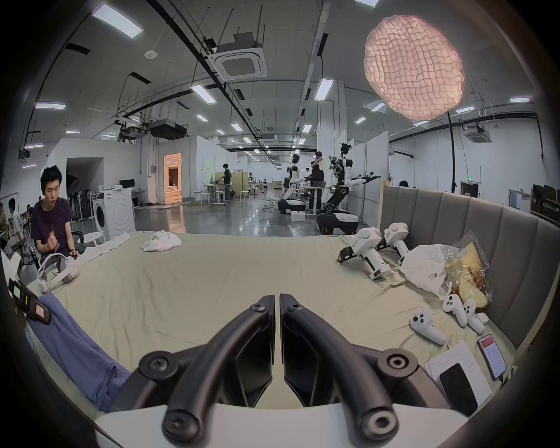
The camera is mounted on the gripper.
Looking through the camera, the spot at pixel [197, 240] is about 94 centimeters away.
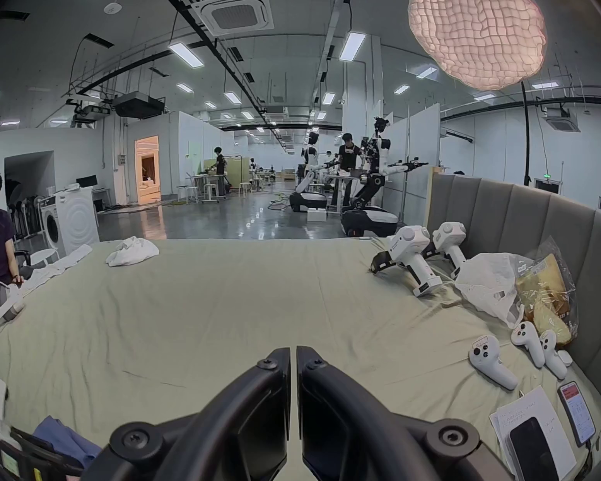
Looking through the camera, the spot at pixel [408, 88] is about 566 centimeters away.
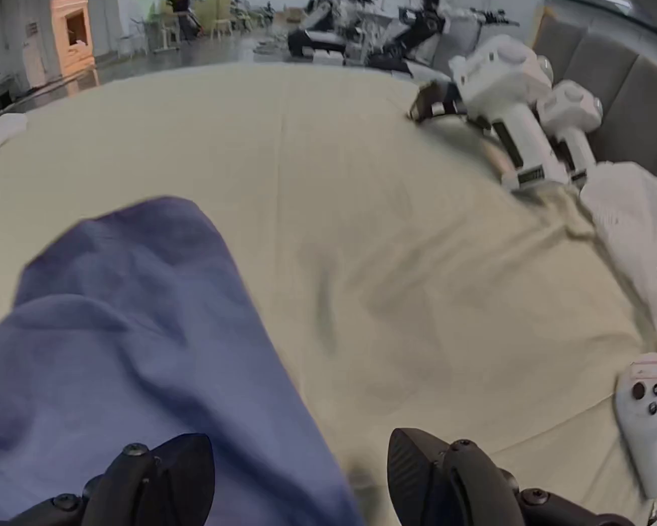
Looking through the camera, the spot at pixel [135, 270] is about 15 centimeters away.
